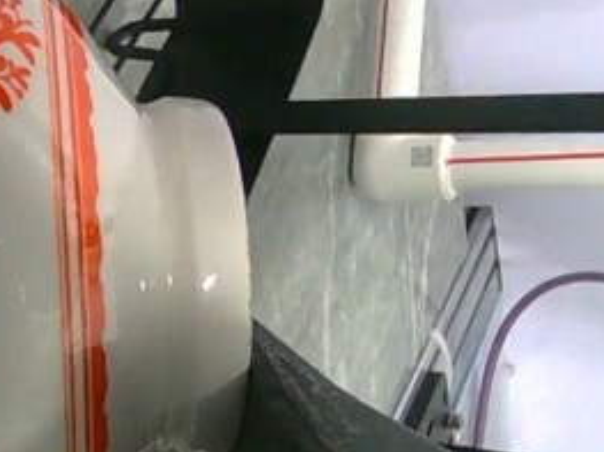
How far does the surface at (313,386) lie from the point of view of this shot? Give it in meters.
0.111
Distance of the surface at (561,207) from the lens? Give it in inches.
31.3
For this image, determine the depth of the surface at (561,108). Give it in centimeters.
24.2
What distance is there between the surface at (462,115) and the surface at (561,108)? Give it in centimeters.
2.1
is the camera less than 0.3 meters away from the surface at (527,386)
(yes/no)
No.
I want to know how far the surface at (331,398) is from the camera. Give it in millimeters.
109
